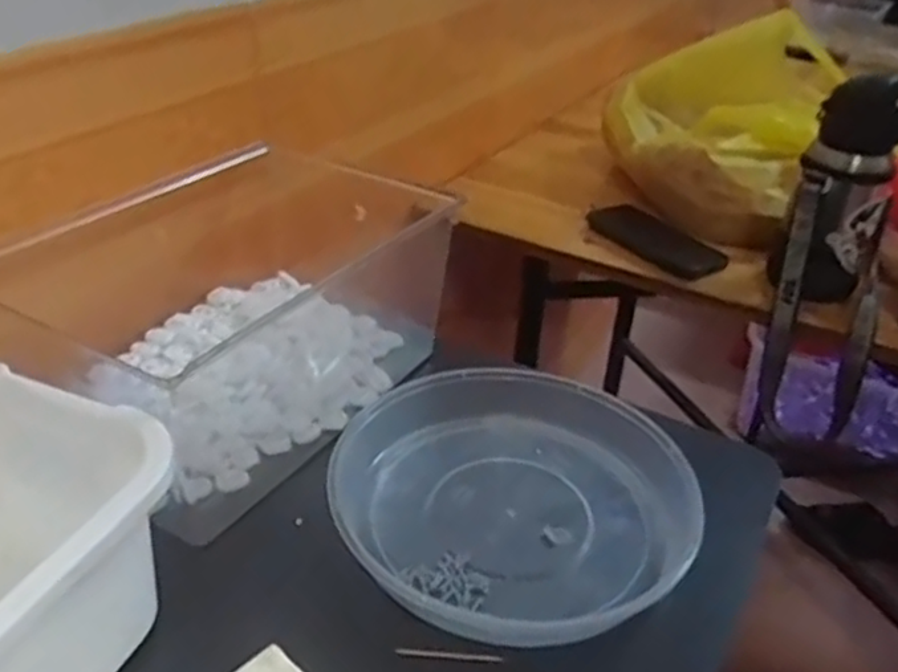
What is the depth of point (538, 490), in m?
0.508
